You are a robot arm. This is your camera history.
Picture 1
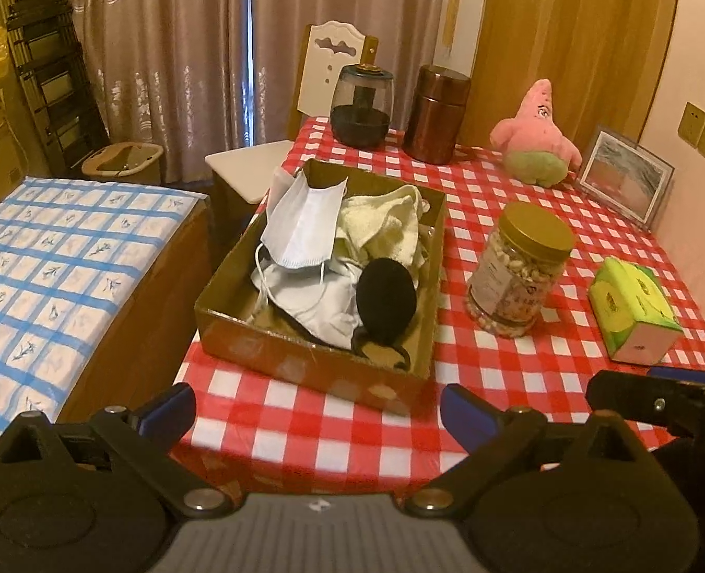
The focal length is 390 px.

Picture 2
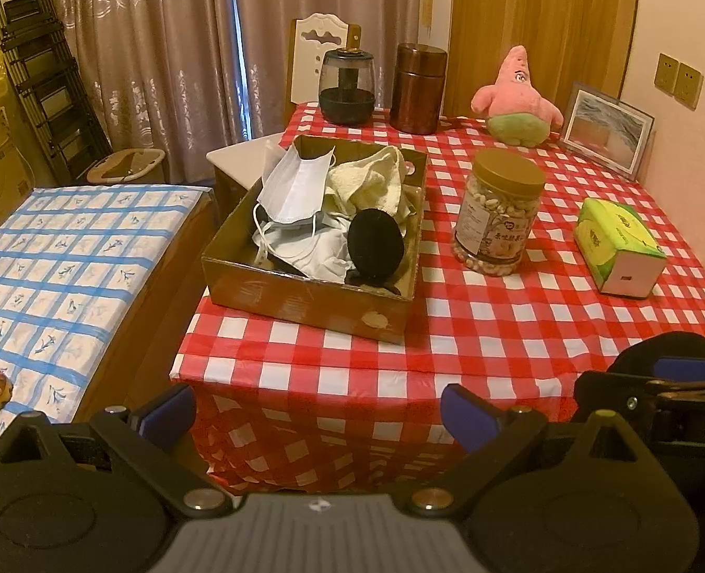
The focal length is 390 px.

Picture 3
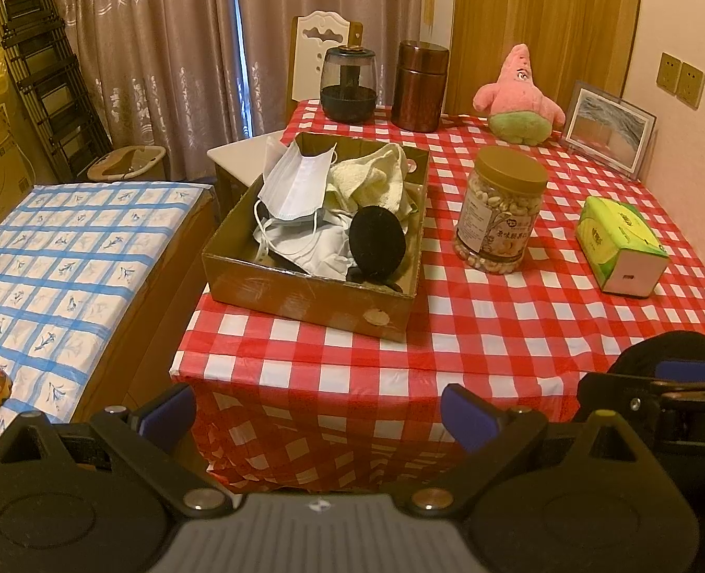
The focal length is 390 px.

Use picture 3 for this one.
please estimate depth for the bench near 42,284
It's roughly 78.0cm from the lens.
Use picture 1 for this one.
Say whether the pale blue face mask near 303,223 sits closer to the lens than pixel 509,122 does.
yes
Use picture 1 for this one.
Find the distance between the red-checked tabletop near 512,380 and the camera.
It's roughly 39.9cm from the lens.
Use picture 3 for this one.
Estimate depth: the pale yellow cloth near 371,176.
I'd estimate 44.8cm.
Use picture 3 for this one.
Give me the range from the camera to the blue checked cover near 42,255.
It's 86.3cm away.
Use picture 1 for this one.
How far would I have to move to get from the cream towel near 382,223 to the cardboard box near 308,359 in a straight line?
It's about 16.6cm.
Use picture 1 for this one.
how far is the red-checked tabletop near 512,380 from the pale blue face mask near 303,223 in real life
30.1cm
